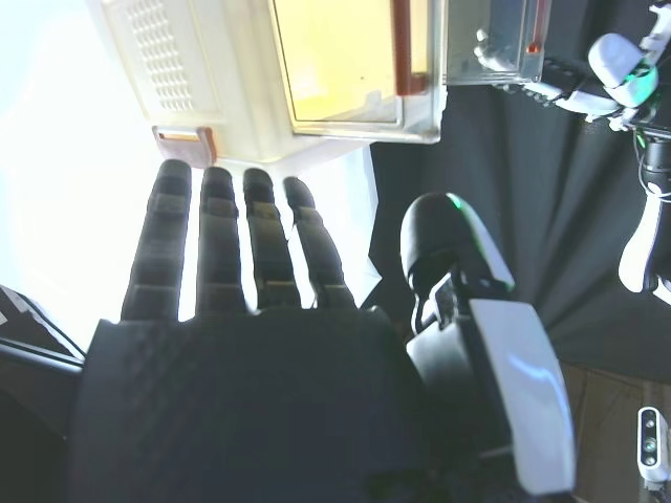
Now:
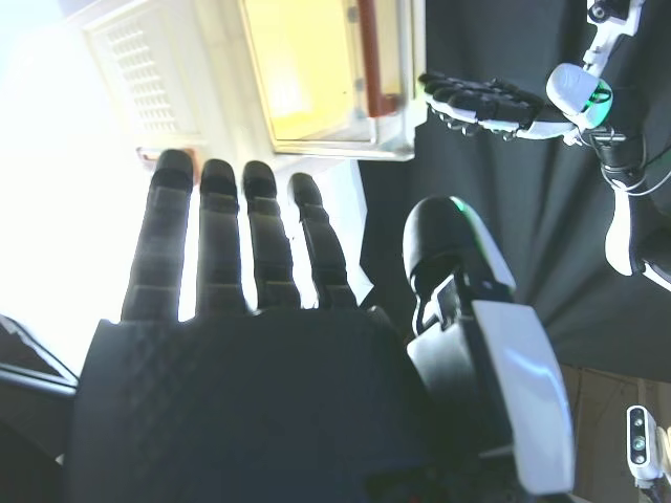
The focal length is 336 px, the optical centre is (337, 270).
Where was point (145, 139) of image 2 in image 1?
[161, 118]
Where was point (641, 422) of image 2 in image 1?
[652, 424]
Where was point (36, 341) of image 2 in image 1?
[47, 319]
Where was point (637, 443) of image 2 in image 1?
[648, 445]
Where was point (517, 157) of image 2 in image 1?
[533, 152]
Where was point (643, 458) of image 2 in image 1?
[653, 460]
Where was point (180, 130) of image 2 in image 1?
[198, 108]
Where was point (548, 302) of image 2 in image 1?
[558, 301]
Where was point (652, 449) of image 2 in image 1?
[663, 451]
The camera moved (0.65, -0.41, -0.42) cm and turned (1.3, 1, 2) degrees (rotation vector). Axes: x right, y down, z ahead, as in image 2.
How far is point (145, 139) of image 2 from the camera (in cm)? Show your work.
Same point in image 1: (161, 118)
Lens distortion: small
Without the rotation = (161, 118) rotated by (-1.3, -1, -2) degrees = (150, 132)
Disparity in y = 132 - 139 = -7 px, too small to triangulate
Estimated depth ≈ 23.9 cm
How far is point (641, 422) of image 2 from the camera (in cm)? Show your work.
Same point in image 1: (652, 424)
Lens distortion: too large to triangulate
Estimated depth ≈ 31.9 cm
